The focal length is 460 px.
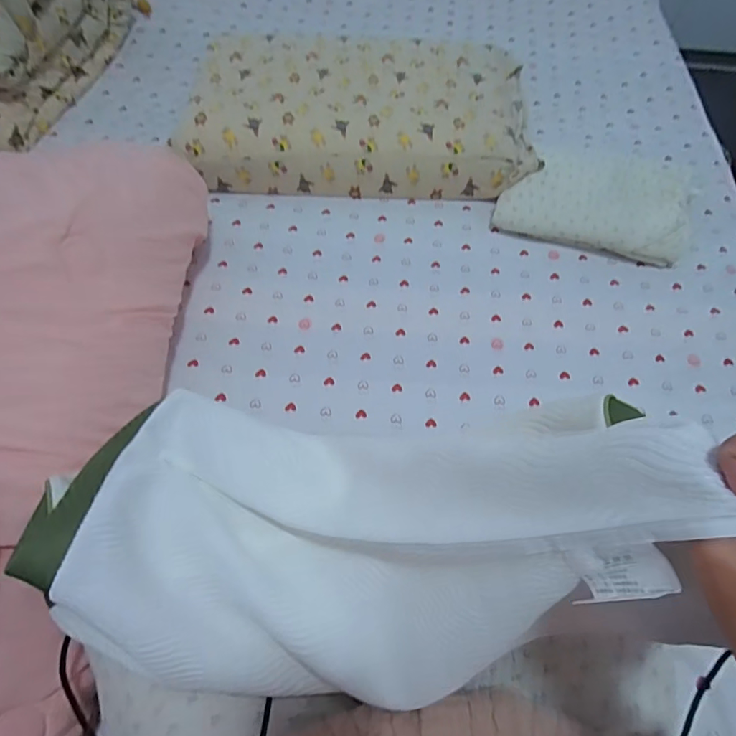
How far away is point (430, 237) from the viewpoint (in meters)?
0.776

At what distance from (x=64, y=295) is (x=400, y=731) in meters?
0.512

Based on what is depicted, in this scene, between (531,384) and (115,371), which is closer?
(115,371)

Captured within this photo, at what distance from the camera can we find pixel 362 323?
27.48 inches

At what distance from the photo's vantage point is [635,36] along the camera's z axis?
1.039 meters

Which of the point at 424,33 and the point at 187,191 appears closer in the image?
the point at 187,191

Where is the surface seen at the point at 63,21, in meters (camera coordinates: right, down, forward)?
(-0.559, -0.636, 0.844)

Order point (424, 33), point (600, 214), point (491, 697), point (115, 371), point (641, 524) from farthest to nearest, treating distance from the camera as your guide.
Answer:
point (424, 33) > point (600, 214) > point (115, 371) > point (491, 697) > point (641, 524)

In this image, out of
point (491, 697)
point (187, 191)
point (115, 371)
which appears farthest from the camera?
point (187, 191)

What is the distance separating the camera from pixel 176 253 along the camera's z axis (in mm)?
619

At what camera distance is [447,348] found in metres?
0.686

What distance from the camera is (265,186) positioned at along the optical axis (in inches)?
30.95

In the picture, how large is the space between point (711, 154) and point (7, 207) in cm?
114.9

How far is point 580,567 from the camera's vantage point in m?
0.255

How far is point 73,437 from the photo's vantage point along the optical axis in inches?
18.18

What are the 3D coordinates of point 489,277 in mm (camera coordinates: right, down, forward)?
(196, -145, 741)

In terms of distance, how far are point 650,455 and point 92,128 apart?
104.6 cm

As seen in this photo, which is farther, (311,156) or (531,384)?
(311,156)

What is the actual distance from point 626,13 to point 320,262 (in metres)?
1.000

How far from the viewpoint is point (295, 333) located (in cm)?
68.8

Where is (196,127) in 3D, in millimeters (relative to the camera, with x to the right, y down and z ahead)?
(-278, -389, 742)

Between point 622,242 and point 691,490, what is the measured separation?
0.635m

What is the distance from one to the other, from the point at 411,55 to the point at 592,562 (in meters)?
0.925
